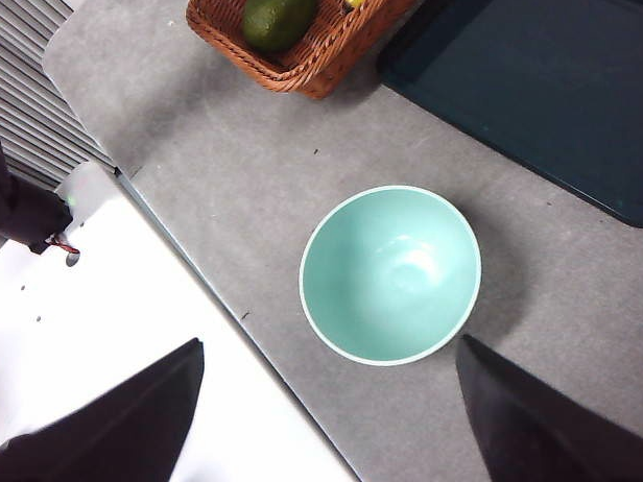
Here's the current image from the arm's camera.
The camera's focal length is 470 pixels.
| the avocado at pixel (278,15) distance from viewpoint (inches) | 18 |
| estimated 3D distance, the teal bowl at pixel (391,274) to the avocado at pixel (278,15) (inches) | 11 |
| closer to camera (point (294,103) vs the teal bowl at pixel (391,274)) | teal bowl at pixel (391,274) |
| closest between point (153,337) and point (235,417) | point (235,417) |
